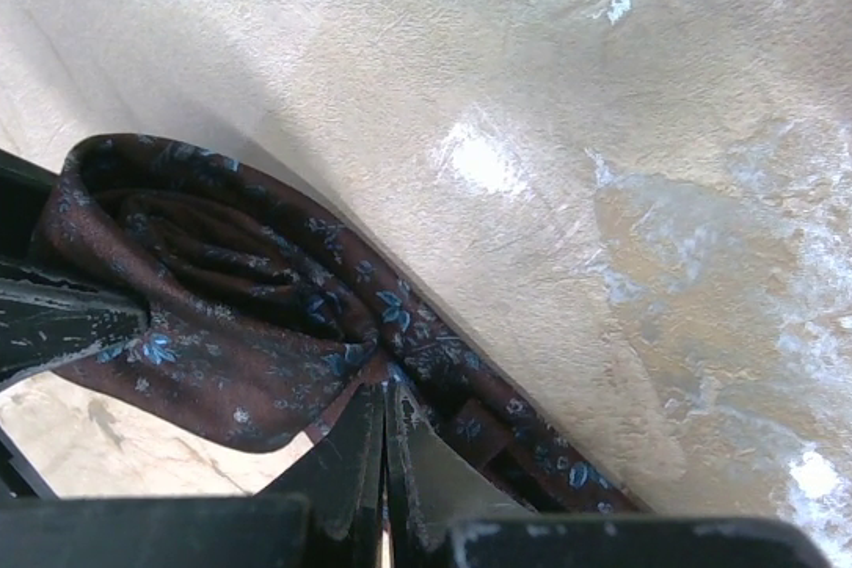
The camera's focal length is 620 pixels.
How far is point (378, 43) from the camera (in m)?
0.145
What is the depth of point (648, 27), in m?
0.117
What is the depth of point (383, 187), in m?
0.155
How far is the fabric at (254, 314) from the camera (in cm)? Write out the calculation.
Real size ≈ 13.2 cm
Opposite edges: (41, 223), (577, 452)
Size in pixels = √((577 - 41)² + (452 - 223)²) = 583 px
Depth = focal length × real size / size in pixels = 620 × 13.2 / 583 = 14.0 cm
